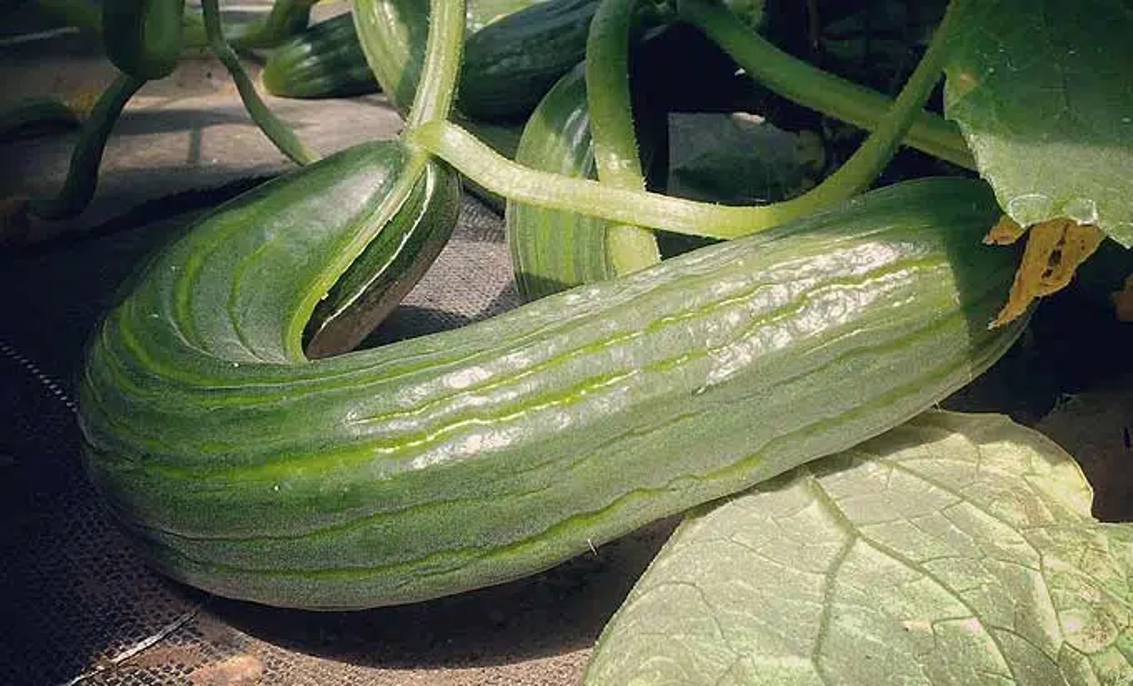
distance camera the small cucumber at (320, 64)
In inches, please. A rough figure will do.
35 in
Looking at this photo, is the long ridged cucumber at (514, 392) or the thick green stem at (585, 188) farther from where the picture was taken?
the thick green stem
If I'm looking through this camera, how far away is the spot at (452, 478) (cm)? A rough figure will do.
41 cm
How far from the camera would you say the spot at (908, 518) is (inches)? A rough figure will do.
17 in
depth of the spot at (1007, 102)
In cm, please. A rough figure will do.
42 cm
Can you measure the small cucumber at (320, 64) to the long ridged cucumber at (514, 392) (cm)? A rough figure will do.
49 cm
